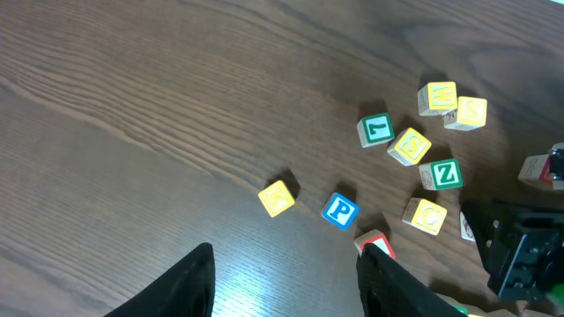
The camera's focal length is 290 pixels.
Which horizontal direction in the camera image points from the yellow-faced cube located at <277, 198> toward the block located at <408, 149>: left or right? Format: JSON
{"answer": "right"}
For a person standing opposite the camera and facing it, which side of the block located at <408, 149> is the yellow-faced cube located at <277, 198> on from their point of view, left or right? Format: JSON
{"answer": "right"}
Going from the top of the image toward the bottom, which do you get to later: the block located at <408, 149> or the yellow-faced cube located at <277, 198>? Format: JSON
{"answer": "the yellow-faced cube"}
